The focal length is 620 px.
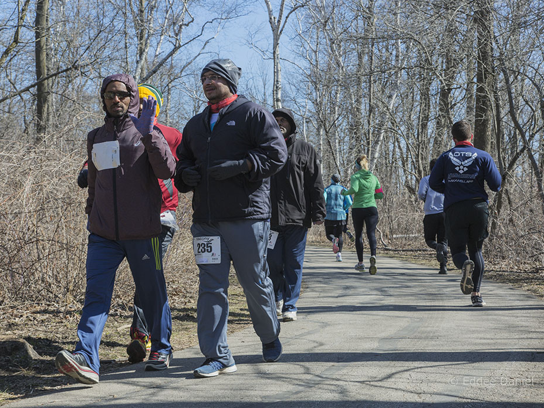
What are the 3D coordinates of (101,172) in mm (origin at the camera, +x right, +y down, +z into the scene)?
(-1203, -219, 4395)

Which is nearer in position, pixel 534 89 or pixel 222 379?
pixel 222 379

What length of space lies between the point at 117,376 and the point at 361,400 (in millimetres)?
1819

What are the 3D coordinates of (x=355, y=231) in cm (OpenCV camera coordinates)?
(161, 53, 1192)

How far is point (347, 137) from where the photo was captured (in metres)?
32.9

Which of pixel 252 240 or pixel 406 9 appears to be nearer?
pixel 252 240

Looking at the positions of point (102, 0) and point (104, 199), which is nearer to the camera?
point (104, 199)

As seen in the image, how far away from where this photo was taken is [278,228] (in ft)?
22.0

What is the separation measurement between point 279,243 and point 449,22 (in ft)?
26.9

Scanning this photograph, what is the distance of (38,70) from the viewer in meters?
14.9

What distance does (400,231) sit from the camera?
22001 mm

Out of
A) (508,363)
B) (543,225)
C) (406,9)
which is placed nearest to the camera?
(508,363)

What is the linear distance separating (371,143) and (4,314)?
20.3 meters

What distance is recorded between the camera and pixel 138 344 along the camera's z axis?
4921 mm

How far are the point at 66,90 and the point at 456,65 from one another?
944 centimetres

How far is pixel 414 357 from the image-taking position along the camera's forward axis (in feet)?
15.7

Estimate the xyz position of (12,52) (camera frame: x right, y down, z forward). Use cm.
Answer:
(-609, -356, 1465)

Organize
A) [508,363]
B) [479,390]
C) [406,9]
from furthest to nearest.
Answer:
1. [406,9]
2. [508,363]
3. [479,390]

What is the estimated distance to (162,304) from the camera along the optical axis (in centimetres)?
458

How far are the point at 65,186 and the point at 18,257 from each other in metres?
0.94

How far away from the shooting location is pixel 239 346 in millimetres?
5466

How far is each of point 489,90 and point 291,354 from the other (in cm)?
1068

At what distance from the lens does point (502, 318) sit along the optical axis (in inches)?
257
